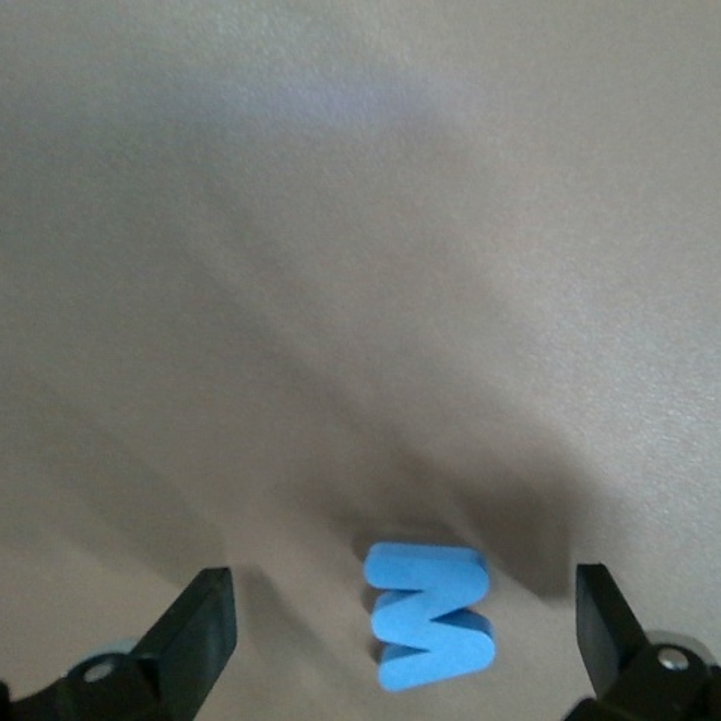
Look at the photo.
Move the jaws to point at the blue letter at column 436, row 639: how far each way? Give it in centimetres.
0.8cm to the right; 0.9cm down.
